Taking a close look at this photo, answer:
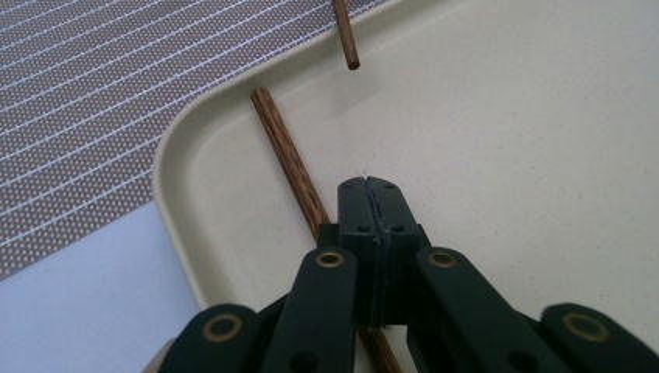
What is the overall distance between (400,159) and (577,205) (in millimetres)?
63

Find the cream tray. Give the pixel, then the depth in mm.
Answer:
(504, 140), 127 mm

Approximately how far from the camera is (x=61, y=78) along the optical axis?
15.3 cm

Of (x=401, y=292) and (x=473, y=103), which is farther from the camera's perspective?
(x=473, y=103)

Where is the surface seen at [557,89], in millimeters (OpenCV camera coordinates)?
(91, -39, 134)

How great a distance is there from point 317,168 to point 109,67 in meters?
0.111

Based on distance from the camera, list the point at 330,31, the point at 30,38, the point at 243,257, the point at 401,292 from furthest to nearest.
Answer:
the point at 30,38 > the point at 330,31 > the point at 243,257 > the point at 401,292

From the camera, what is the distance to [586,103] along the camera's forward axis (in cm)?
13.1

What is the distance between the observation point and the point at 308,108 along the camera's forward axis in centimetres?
13.6

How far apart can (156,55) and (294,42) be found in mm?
64

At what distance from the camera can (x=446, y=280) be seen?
2.48 inches

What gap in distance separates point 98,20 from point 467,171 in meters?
0.186

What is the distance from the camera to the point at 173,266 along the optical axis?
11.7 centimetres

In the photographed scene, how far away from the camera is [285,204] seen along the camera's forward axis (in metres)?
0.121

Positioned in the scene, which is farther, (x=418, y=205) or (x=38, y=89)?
(x=38, y=89)

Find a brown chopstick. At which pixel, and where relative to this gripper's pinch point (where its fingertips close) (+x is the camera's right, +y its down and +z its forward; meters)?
(283, 143), offset (-0.027, -0.024, 0.014)

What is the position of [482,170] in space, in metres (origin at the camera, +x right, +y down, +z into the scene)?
(0.055, -0.006, 0.122)

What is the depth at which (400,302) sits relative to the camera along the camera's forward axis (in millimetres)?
78

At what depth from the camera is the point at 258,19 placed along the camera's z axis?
15.9cm
